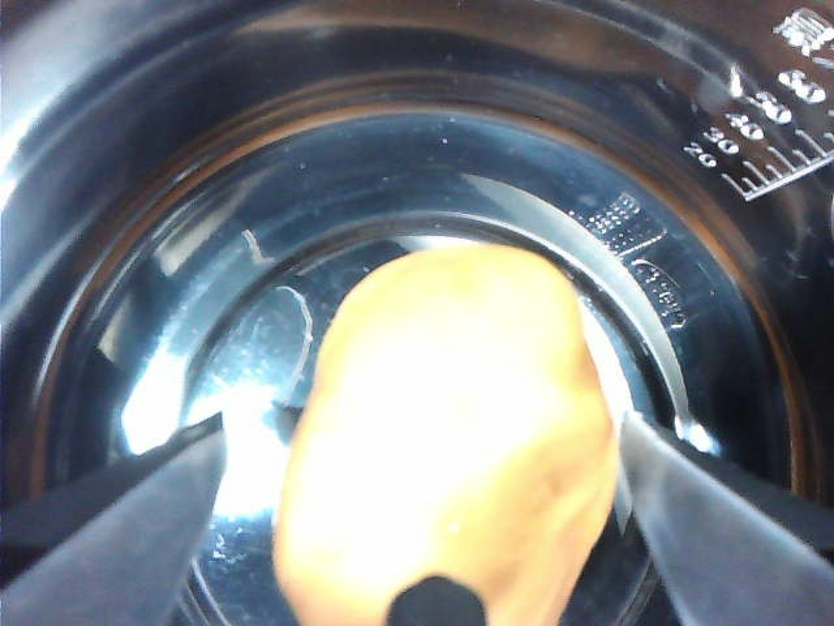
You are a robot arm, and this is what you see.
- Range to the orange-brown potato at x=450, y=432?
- 0.092 m
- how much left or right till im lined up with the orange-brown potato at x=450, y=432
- 0.004 m to the right
